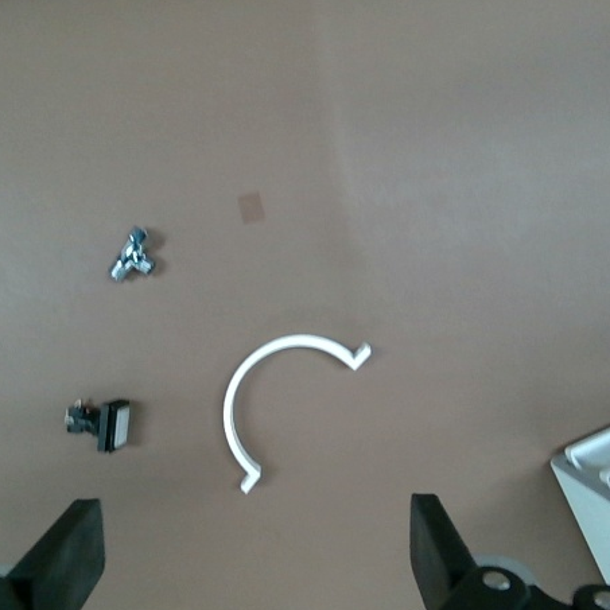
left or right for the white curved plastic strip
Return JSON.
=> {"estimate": "right"}
